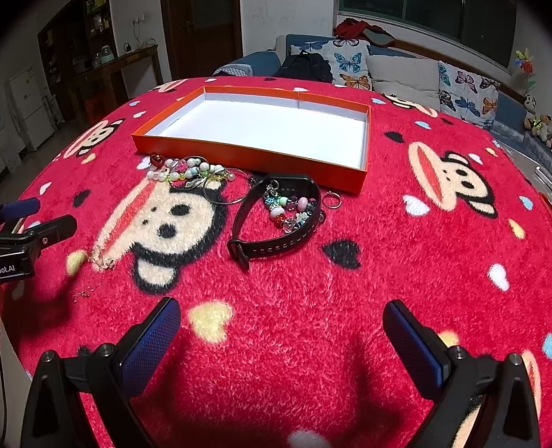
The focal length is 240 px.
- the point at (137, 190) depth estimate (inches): 9.4
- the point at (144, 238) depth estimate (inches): 7.6
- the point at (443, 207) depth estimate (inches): 8.6
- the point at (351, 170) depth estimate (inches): 8.2
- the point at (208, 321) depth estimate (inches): 5.7
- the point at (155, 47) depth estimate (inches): 70.7
